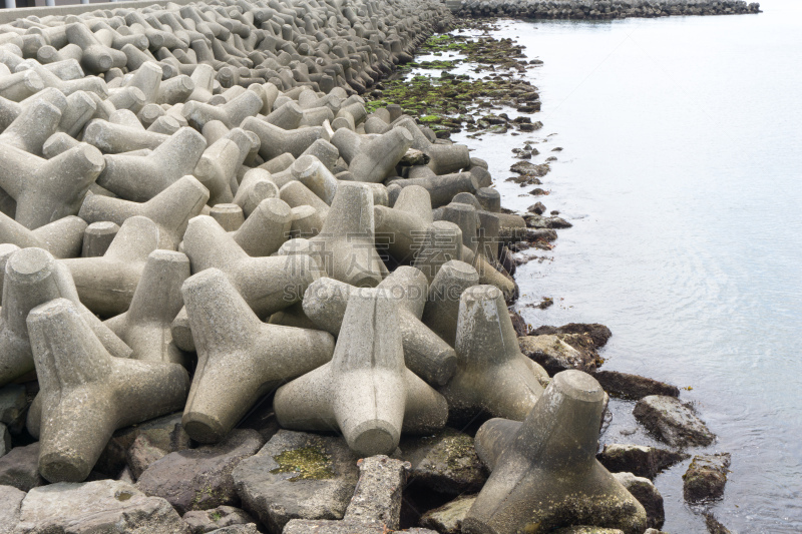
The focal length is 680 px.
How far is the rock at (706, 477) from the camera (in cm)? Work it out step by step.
Opposite edges: (704, 454), (704, 499)
Real size ≈ 17.8 cm
Apparent size = 499 − 454 = 45 px
Distance from the camera = focal length × real size ÷ apparent size = 680 × 17.8 ÷ 45 = 269.0 cm
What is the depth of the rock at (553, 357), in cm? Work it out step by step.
Opposite edges: (522, 352), (595, 349)
Real size ≈ 36.7 cm
Apparent size = √((595 − 522)² + (352 − 349)²) = 73 px
Distance from the camera = focal length × real size ÷ apparent size = 680 × 36.7 ÷ 73 = 341.9 cm
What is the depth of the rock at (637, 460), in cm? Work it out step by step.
Opposite edges: (603, 446), (682, 460)
Real size ≈ 31.8 cm
Apparent size = √((682 − 603)² + (460 − 446)²) = 80 px
Distance from the camera = focal length × real size ÷ apparent size = 680 × 31.8 ÷ 80 = 270.3 cm
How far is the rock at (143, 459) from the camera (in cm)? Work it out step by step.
Opposite edges: (134, 478), (165, 451)
Real size ≈ 14.6 cm
Apparent size = √((165 − 134)² + (478 − 451)²) = 41 px
Distance from the camera = focal length × real size ÷ apparent size = 680 × 14.6 ÷ 41 = 242.1 cm
